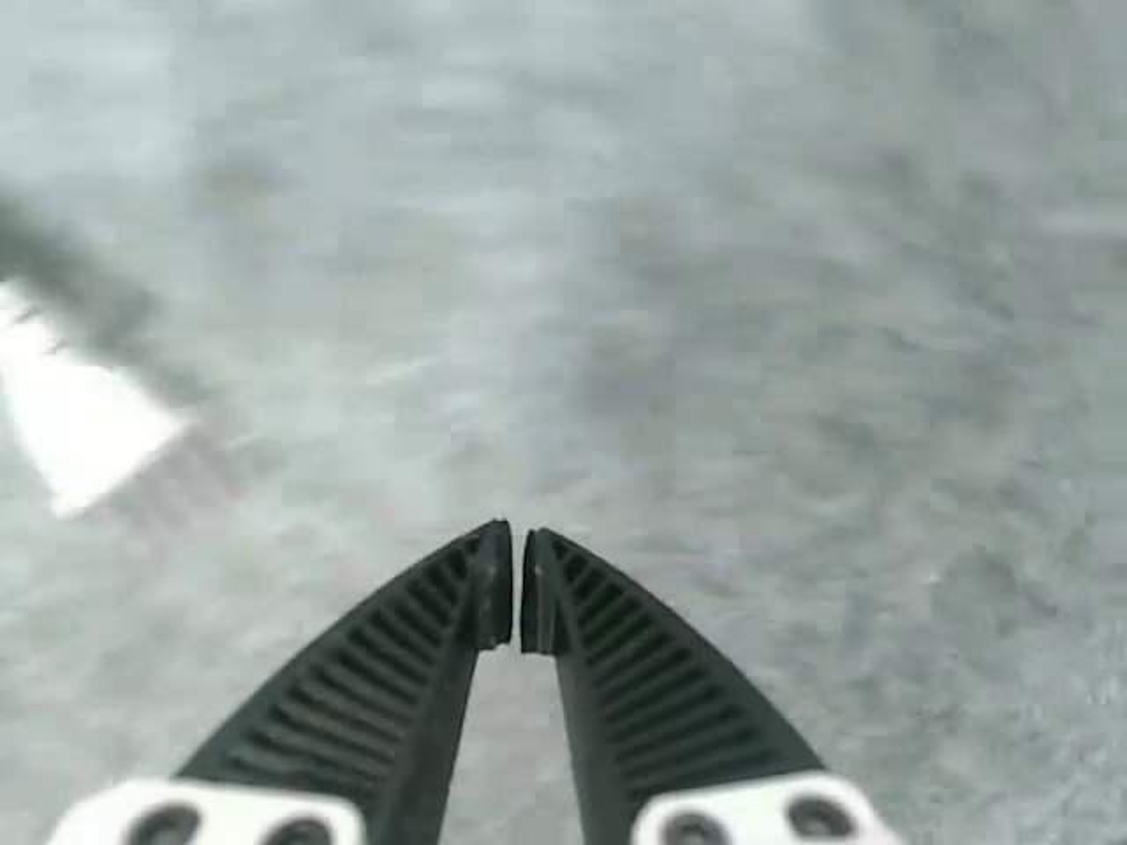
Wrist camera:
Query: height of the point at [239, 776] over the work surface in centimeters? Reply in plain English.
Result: Its height is 7.5 centimetres.
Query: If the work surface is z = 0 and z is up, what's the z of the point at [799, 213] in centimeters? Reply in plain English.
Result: Its height is 0.0 centimetres.
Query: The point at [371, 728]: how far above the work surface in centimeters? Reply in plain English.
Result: Its height is 6.7 centimetres.
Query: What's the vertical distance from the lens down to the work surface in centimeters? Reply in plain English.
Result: The camera is at 13.8 centimetres.
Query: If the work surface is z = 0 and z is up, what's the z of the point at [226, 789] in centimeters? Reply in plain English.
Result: Its height is 7.8 centimetres.
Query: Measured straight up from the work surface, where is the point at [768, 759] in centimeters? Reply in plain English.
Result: It's 7.2 centimetres up.
